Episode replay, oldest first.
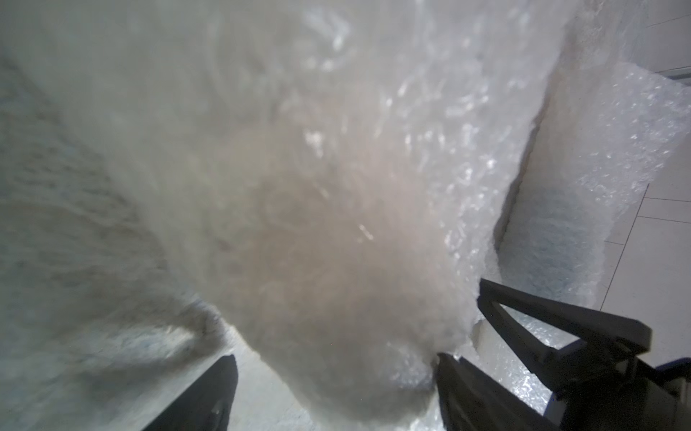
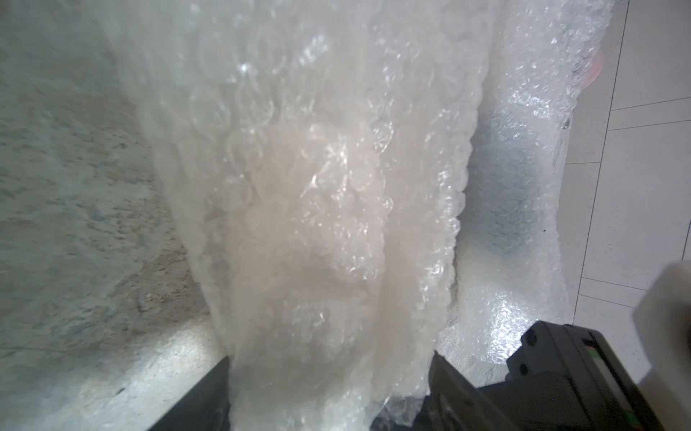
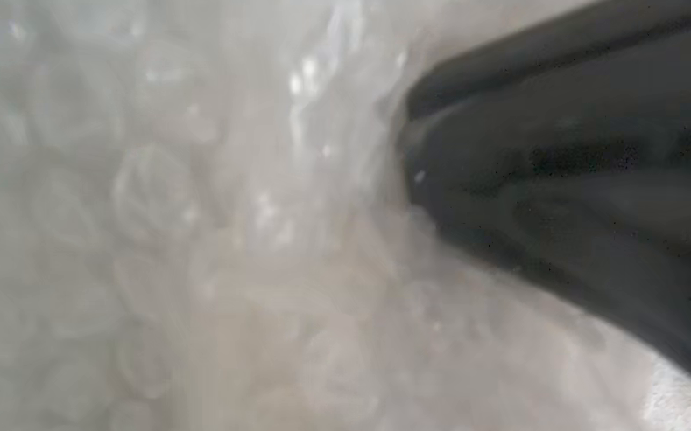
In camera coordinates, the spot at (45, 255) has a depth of 10.7 centimetres.
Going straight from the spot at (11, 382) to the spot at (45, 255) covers 2.0 centimetres.
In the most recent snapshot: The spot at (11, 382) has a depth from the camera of 10.5 centimetres.
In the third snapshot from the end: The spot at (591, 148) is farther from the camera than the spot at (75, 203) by 12.5 centimetres.
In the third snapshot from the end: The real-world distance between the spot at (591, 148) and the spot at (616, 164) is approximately 2.3 centimetres.
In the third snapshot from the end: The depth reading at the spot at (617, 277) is 50.8 centimetres.
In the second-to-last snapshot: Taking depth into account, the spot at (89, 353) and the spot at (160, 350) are 2.2 centimetres apart.
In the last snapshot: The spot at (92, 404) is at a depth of 10.9 centimetres.
